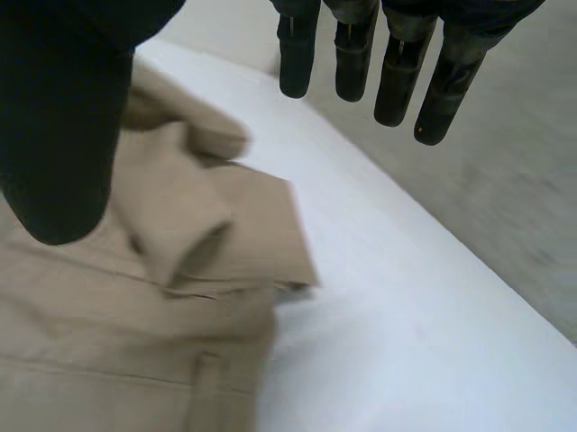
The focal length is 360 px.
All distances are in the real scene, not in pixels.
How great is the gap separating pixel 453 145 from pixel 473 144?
0.04m

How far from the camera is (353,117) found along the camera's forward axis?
85.4 centimetres

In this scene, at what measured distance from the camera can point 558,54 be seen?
1.869 feet

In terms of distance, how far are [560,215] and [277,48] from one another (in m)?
0.73

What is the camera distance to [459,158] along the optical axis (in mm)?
681

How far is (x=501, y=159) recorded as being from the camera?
629mm

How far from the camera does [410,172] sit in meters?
0.75

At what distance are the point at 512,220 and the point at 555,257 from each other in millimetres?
85

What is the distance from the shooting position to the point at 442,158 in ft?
2.31

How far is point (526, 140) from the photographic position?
1.976ft

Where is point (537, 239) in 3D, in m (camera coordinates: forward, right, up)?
(0.592, 0.425, -0.045)

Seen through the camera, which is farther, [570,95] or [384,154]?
[384,154]

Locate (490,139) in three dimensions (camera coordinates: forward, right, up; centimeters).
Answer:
(64.1, 37.4, 13.3)

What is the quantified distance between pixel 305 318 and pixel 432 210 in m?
0.45

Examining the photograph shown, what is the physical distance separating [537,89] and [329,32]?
51.3 cm

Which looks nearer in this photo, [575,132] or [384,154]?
[575,132]

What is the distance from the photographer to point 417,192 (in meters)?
0.74

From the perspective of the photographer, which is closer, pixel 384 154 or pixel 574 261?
pixel 574 261

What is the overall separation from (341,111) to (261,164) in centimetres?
38.1

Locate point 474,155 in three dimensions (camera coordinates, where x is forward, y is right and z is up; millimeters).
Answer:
(661, 355, 109)

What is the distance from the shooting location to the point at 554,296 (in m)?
0.58
